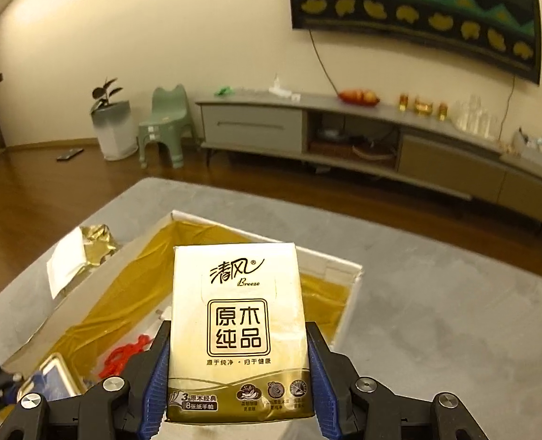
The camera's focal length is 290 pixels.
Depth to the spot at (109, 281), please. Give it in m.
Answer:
The depth is 0.260 m.
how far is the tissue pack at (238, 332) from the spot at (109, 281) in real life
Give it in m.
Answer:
It's about 0.222 m.
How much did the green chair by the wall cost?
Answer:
The photo can't show what the chair cost, so I can't tell.
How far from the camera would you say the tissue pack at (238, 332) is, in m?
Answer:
Around 0.101 m.
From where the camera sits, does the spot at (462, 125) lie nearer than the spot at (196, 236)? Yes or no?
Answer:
No.
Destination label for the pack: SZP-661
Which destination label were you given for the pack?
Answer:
The destination label for the pack is SZP-661.
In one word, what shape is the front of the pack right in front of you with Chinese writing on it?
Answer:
Rectangular
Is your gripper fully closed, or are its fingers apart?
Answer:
Fingers apart, around a pack
